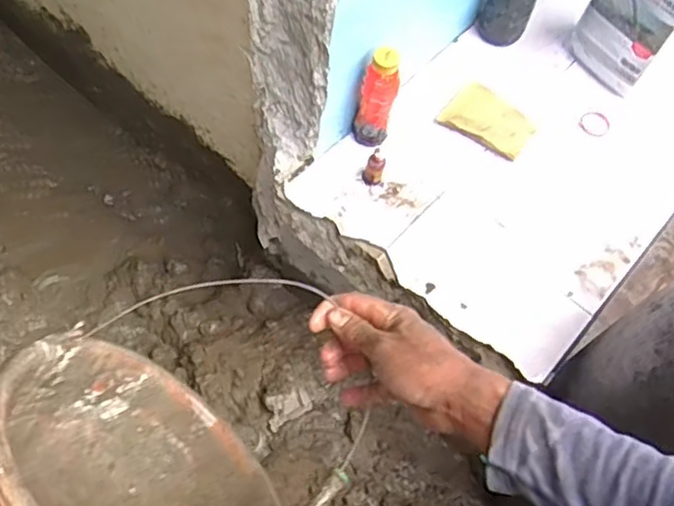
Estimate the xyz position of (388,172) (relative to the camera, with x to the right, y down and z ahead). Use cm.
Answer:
(8.7, -13.7, 113.5)

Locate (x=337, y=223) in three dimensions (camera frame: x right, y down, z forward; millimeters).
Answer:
(0, -48, 1082)

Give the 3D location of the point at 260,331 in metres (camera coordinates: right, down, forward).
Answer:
(-0.162, 0.166, 1.403)

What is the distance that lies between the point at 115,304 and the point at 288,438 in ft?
1.79

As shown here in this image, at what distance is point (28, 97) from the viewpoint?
75.87 inches

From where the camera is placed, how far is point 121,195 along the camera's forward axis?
1.78 m

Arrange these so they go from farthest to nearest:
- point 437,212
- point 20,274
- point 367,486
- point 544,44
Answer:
point 20,274, point 544,44, point 367,486, point 437,212

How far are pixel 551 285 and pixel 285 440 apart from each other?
1.920 ft

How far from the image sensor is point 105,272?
1653 millimetres

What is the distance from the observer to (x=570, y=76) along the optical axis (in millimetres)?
1337

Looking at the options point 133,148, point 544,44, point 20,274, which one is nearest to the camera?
point 544,44

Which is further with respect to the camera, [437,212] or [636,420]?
[437,212]

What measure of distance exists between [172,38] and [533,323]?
864mm

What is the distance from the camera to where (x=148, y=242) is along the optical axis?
169.6cm

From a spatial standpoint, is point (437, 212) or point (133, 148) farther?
point (133, 148)

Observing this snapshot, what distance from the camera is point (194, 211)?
1707 millimetres

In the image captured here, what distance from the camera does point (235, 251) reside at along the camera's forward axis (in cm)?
163.8

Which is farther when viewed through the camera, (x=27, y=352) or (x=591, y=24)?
(x=591, y=24)

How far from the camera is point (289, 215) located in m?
1.16

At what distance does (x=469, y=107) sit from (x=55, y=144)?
48.19 inches

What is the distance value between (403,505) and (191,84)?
0.95m

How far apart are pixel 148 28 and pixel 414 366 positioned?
1.10 meters

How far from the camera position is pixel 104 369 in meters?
0.59
